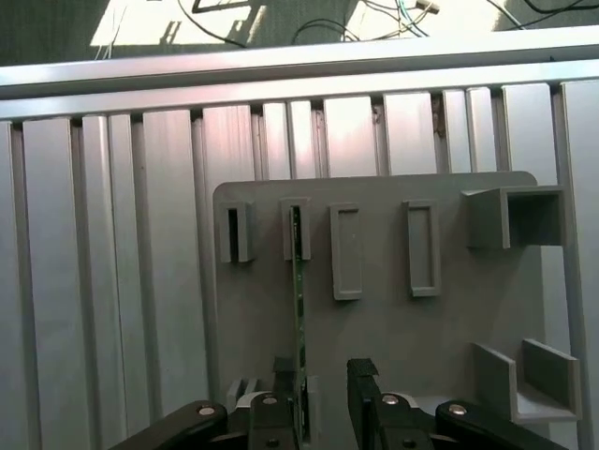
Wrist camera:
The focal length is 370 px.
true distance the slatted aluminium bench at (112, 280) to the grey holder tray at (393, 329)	184 mm.
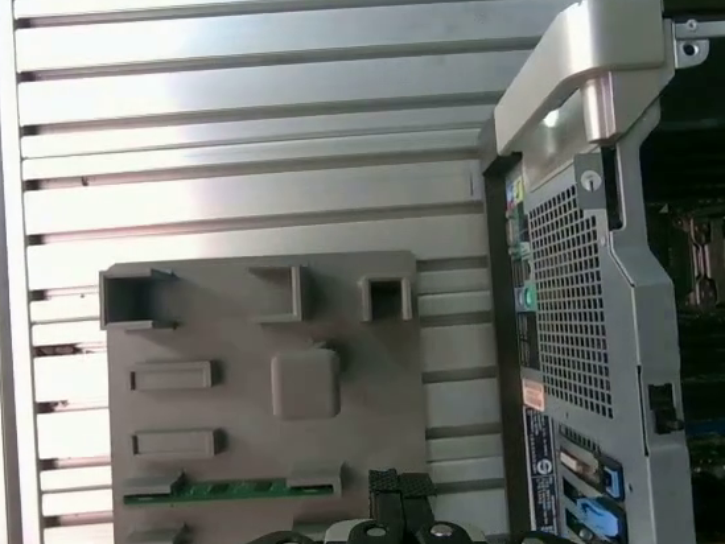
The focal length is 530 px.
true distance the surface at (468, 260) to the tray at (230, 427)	203 mm.
